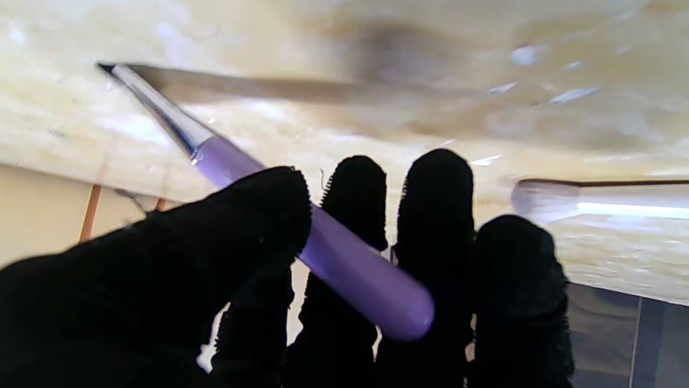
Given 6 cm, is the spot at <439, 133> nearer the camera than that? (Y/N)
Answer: N
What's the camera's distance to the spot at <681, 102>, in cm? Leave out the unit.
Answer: 10.1
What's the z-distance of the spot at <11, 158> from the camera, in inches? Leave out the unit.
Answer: 16.2
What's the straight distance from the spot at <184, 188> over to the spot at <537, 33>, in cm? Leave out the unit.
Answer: 35.5
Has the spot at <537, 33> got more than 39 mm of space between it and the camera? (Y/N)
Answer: Y
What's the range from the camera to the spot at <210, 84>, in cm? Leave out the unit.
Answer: 13.7
